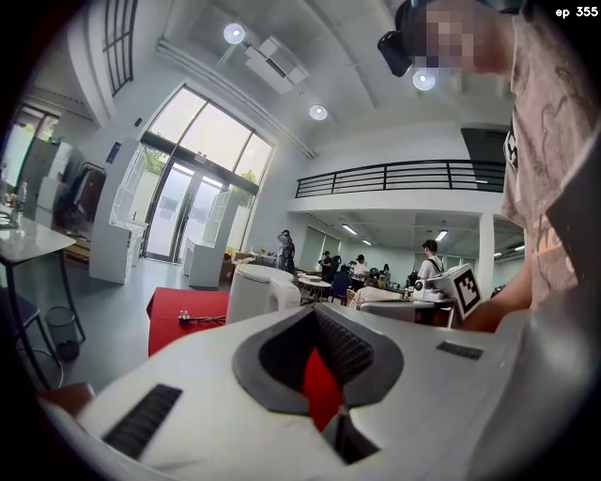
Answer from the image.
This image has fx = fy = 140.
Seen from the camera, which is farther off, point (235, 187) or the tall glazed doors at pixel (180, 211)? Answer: point (235, 187)
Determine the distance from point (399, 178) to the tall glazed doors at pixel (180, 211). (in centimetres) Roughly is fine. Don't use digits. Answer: four hundred eighty-seven centimetres
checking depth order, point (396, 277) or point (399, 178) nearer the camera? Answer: point (399, 178)
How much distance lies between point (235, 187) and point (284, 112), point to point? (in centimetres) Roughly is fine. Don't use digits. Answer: two hundred seventy-five centimetres
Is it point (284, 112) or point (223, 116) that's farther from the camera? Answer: point (284, 112)
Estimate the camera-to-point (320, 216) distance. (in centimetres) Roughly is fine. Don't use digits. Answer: four hundred eighty-one centimetres
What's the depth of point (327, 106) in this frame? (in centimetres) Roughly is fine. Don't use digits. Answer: three hundred twenty-seven centimetres
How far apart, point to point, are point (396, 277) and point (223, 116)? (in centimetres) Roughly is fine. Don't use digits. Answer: eight hundred eleven centimetres
